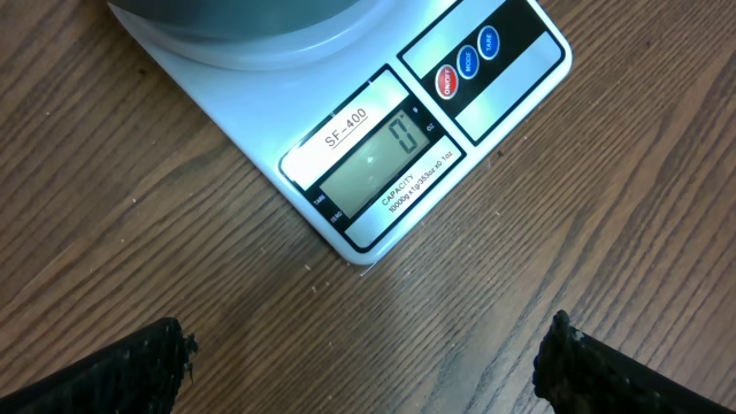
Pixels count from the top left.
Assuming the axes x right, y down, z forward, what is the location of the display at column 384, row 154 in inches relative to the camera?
(0.3, -0.9, 6.6)

